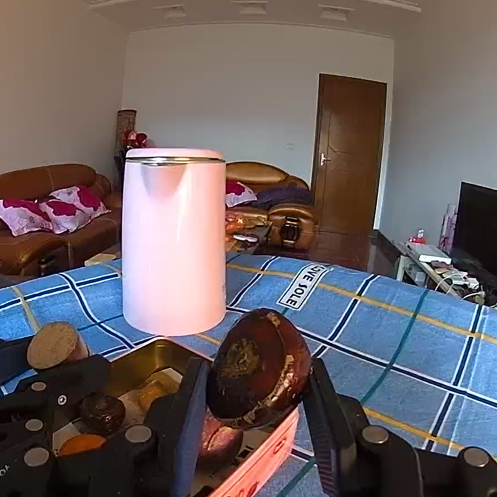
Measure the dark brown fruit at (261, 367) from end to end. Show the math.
Physical size: about 4.0 cm
Endpoints: (235, 428), (284, 316)
Apparent size = sqrt((284 - 235)^2 + (428 - 316)^2) = 122 px
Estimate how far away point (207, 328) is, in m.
0.42
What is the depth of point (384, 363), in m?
0.35
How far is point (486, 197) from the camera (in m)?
1.51
